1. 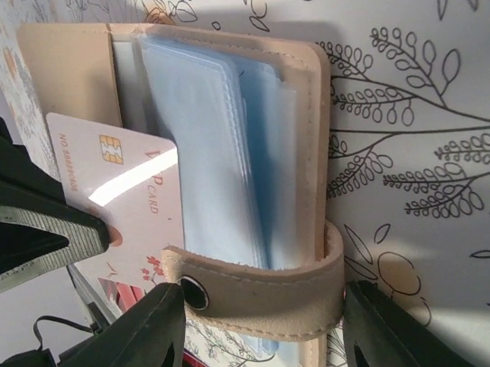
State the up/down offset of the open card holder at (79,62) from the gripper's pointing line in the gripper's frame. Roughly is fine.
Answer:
Up by 4 cm
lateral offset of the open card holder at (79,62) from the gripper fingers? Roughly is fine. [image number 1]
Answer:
Left by 8 cm
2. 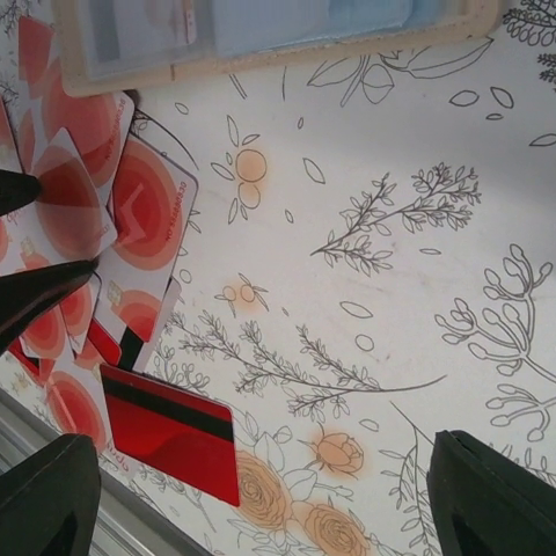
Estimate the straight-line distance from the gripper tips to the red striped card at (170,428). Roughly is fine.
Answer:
About 15 cm
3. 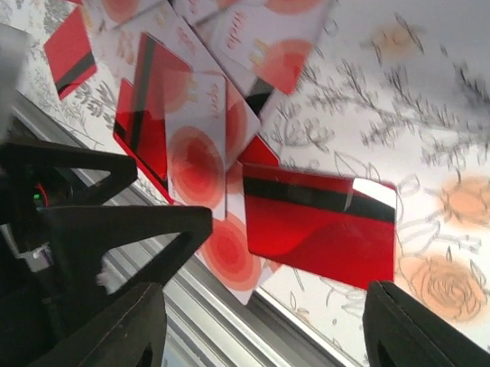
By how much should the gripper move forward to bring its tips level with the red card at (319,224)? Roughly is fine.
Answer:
About 9 cm
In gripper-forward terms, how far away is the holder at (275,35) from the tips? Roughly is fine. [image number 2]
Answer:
About 8 cm
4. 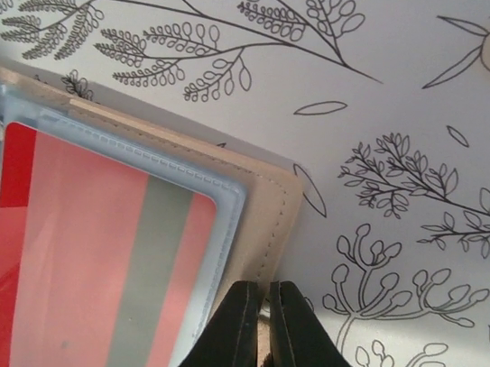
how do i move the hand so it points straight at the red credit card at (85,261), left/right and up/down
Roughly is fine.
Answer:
Left by 5 cm and up by 1 cm
